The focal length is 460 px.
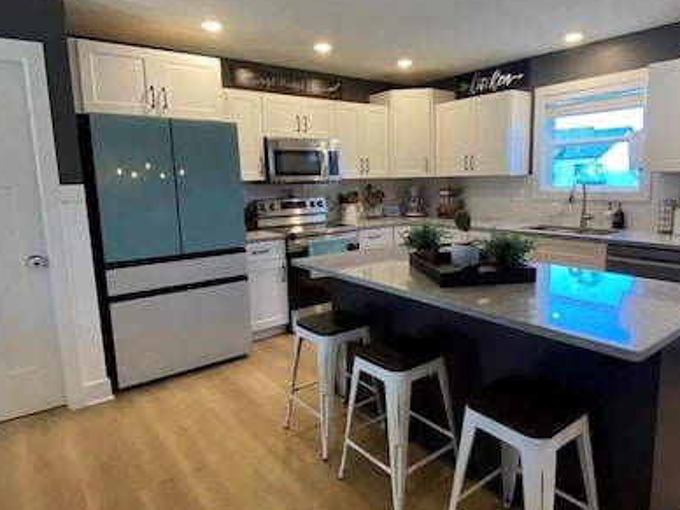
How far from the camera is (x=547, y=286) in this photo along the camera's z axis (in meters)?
1.90

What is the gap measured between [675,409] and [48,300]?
336cm

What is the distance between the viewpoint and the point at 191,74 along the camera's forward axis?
361cm

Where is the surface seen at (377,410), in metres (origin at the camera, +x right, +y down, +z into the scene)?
(0.24, 0.90, 2.69)

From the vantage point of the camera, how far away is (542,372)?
5.71 feet

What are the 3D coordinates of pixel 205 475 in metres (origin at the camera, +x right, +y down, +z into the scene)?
(-0.64, 1.08, 2.37)

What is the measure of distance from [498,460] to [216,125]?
2846 millimetres

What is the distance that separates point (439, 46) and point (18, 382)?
12.8 ft

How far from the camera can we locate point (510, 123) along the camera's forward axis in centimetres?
418

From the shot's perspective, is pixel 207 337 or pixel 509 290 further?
pixel 207 337

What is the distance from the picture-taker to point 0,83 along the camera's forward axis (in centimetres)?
277

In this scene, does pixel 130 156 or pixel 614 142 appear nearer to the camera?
pixel 130 156

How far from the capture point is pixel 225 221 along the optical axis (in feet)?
11.7

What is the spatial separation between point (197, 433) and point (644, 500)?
2236 mm

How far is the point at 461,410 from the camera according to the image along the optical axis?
2204mm

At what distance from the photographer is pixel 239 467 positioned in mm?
2415

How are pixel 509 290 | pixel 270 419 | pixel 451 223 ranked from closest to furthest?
pixel 509 290 → pixel 270 419 → pixel 451 223

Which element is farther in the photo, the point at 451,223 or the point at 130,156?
the point at 451,223

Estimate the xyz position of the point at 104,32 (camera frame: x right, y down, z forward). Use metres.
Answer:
(-1.75, -1.69, 3.59)

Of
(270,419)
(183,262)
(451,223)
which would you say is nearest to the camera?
(270,419)

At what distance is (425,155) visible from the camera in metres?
4.97

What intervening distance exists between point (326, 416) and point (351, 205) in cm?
289

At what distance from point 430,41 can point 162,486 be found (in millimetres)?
3531
